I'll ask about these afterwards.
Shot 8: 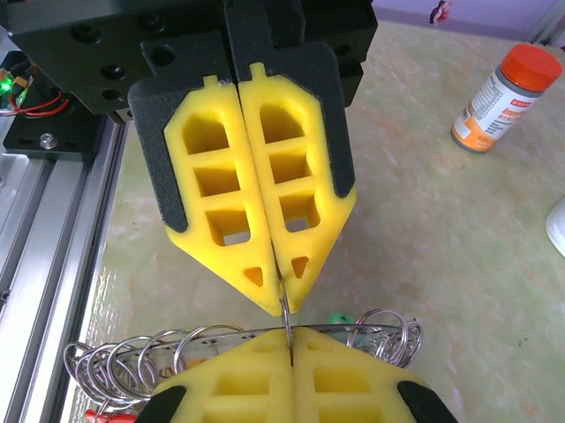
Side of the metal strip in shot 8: left.
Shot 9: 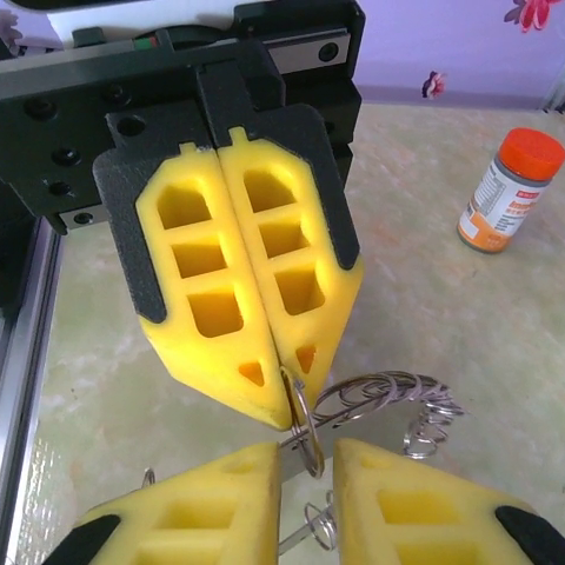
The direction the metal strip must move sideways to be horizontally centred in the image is left.
